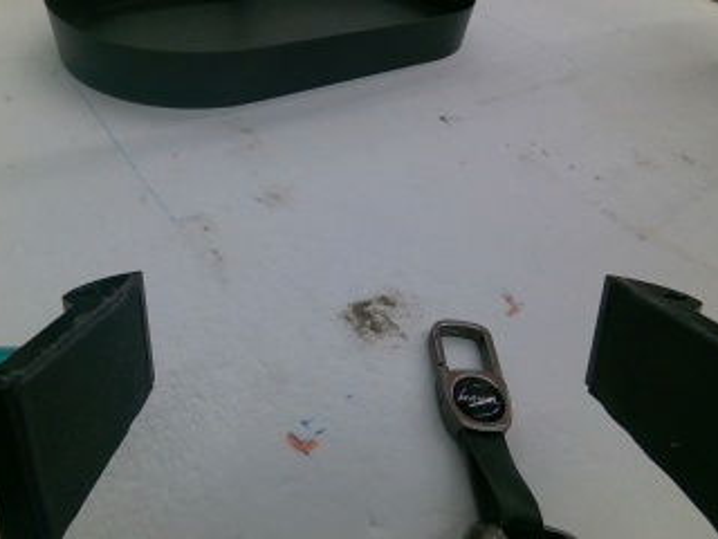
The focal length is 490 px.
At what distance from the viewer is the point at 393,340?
17.1 centimetres

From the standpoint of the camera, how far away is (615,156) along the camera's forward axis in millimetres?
289

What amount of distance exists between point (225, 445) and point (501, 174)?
192 mm

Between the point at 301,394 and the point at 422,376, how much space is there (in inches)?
1.61

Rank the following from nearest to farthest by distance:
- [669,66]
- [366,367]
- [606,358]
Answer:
[606,358], [366,367], [669,66]

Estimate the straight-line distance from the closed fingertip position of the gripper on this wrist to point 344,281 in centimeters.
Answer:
7.2

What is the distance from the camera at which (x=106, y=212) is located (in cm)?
18.9

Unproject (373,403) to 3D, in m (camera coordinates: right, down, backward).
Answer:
(0.004, 0.042, -0.153)

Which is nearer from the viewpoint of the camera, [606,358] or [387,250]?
[606,358]

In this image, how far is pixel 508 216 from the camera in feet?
0.76

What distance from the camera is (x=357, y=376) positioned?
0.521 feet

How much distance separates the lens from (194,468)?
12.9cm

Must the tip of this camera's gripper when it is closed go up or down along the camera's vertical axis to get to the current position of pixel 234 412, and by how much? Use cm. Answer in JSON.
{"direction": "down", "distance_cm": 3.5}

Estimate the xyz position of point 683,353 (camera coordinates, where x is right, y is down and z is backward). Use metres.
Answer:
(0.050, 0.013, -0.079)

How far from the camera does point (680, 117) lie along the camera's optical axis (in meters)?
0.34

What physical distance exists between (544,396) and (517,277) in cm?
5.4

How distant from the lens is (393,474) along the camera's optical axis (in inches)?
5.47

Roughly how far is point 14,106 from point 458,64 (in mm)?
275

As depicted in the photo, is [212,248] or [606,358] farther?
[212,248]

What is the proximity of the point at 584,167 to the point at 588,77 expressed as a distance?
0.431ft

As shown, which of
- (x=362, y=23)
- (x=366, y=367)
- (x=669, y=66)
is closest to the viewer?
(x=366, y=367)

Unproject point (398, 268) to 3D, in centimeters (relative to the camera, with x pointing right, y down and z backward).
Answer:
(1.5, 0.0, -19.6)

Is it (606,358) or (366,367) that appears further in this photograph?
(366,367)

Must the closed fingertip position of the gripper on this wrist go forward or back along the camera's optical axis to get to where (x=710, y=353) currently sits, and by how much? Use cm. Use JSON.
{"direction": "back", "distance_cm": 3.9}

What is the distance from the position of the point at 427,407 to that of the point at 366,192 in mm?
108

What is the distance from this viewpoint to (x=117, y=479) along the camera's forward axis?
123 millimetres

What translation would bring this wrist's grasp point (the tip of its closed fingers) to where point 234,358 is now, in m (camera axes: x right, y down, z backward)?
(-0.041, 0.021, -0.041)
